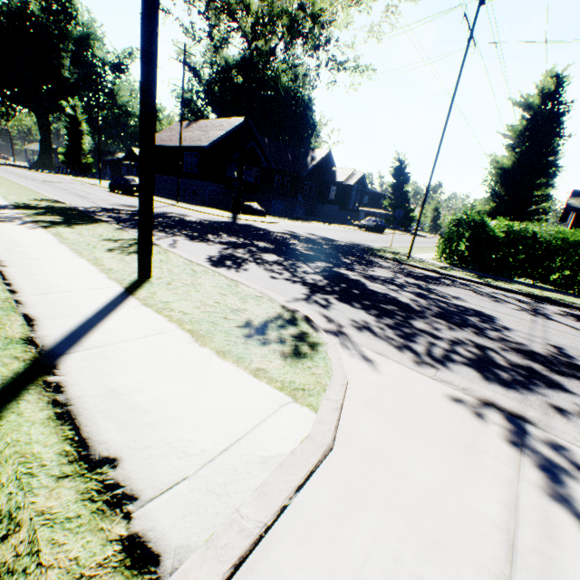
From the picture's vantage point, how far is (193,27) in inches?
797

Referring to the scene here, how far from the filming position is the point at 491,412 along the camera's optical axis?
9.39 feet

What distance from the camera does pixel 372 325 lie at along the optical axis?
4.70 m

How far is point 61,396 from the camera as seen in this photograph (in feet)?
6.86

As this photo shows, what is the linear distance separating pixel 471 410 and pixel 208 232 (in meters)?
11.2

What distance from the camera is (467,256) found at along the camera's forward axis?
13.7 meters

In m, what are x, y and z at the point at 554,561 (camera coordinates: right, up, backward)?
(1.44, -1.48, -1.58)

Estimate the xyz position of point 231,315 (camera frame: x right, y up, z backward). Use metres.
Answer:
(-0.80, -0.35, -3.96)

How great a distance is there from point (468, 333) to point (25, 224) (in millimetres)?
10509

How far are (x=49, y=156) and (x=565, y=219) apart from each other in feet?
339

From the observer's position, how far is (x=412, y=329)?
485cm

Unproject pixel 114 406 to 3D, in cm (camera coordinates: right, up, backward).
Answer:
(-126, -84, -209)

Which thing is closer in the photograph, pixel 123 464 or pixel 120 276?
pixel 123 464

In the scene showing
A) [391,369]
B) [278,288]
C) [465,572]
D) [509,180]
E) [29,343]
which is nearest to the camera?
[465,572]

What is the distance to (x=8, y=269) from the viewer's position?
4.28 m

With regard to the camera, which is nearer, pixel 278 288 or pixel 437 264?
pixel 278 288

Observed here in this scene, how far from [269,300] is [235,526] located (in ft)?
11.5

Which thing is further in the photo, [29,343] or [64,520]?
[29,343]

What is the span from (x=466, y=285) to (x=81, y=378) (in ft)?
36.2

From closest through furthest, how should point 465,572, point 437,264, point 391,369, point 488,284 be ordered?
point 465,572 → point 391,369 → point 488,284 → point 437,264

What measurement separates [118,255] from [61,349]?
391 centimetres

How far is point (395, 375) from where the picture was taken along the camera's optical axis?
129 inches

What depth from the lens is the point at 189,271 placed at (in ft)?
18.7
